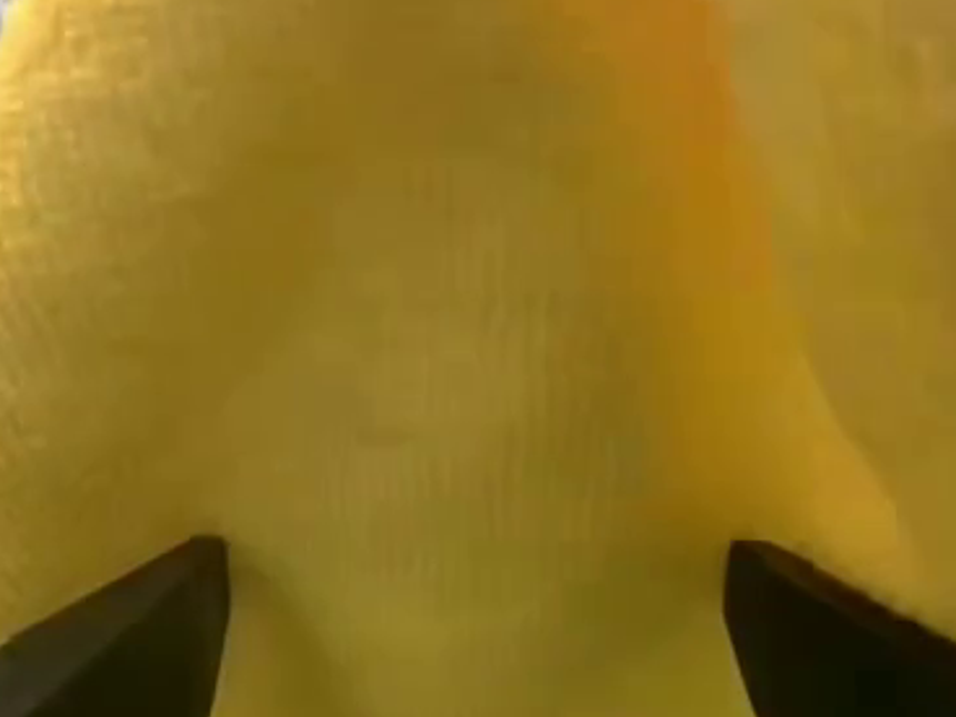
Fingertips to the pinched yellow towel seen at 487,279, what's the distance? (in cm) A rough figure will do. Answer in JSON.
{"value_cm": 4}
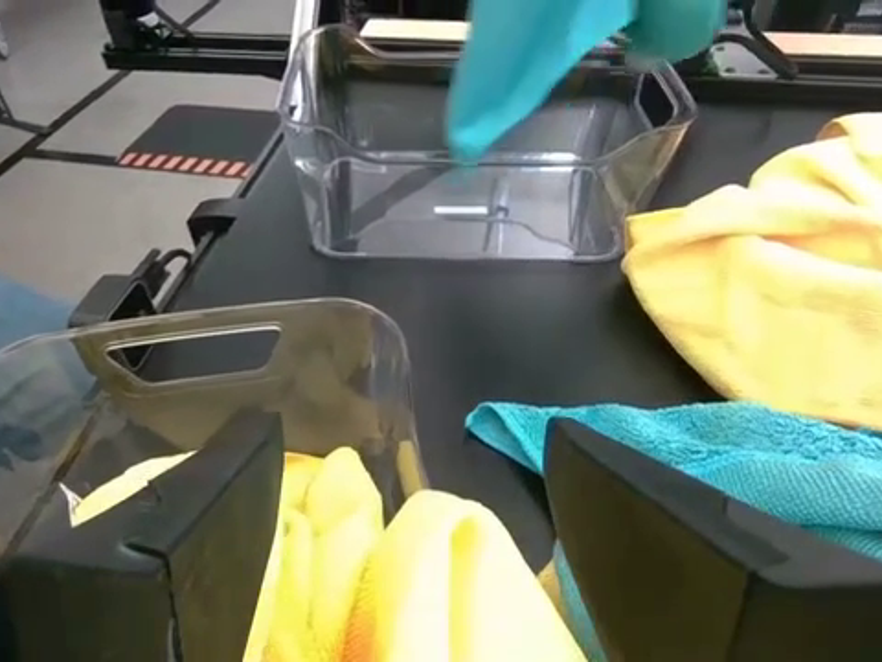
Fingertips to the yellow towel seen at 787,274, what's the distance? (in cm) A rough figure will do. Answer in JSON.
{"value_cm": 28}
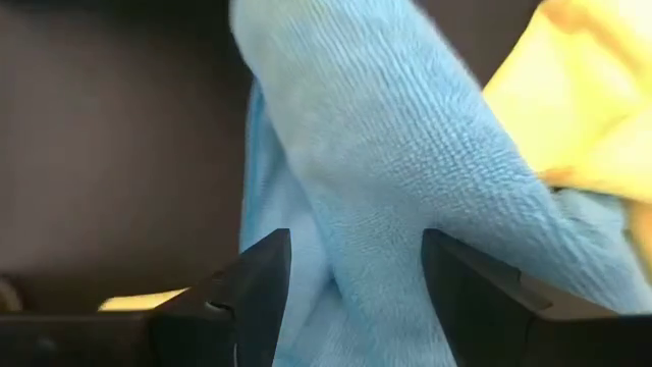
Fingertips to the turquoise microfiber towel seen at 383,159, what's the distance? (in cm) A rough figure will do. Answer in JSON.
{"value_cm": 3}
